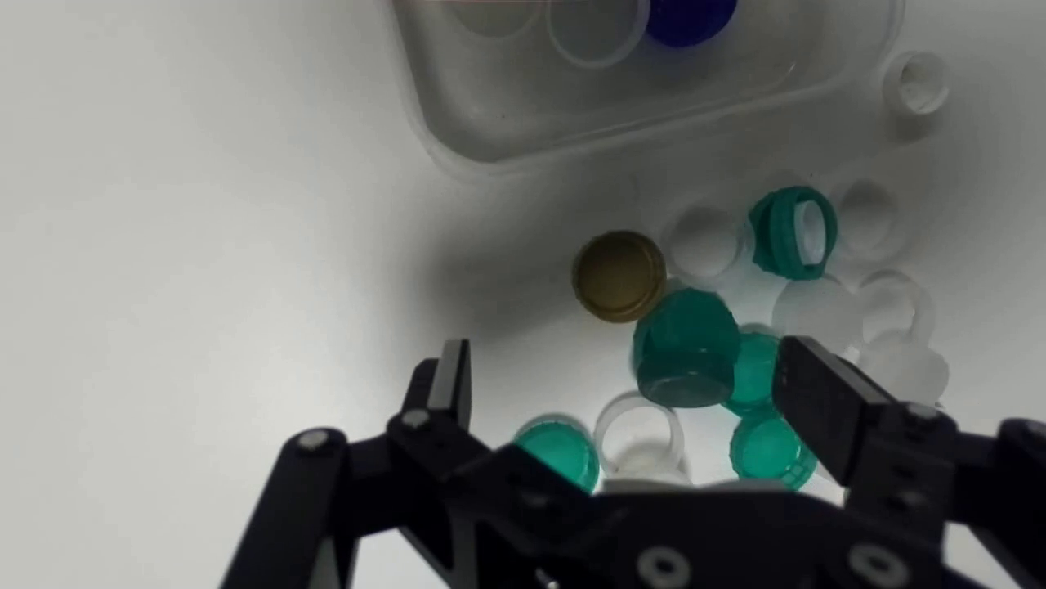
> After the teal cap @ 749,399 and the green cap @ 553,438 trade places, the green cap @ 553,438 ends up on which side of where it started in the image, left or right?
Right.
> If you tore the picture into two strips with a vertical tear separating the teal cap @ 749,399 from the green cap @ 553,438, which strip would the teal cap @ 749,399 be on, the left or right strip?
Right.
